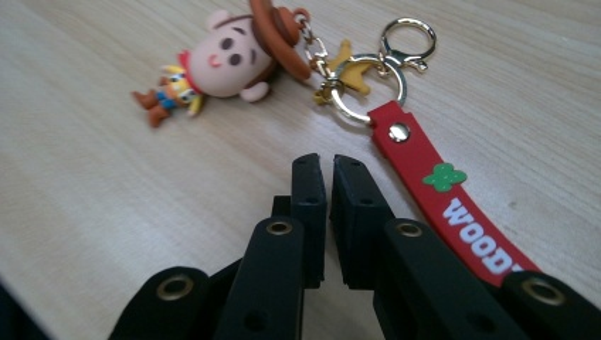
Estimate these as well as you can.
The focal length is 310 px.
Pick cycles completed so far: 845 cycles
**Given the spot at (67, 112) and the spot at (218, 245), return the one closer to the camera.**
The spot at (218, 245).

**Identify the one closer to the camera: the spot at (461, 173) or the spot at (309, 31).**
The spot at (461, 173).

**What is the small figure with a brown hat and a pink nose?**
A cowboy doll charm

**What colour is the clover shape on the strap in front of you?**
Green

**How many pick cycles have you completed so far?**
845 cycles

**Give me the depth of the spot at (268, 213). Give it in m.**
Roughly 0.114 m.

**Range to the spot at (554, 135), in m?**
Roughly 0.114 m.

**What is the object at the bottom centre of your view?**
It is your own black gripper, with its two jaws pointing forward.

